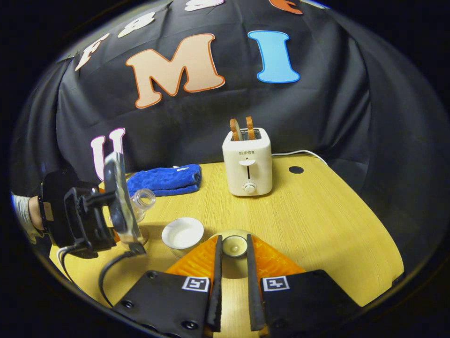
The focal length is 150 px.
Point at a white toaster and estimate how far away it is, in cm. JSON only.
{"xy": [247, 153], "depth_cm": 34.9}
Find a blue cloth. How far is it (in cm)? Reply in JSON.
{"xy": [168, 181], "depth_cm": 51.1}
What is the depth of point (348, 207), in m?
0.303
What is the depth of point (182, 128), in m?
0.597
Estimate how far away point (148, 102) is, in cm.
49.8
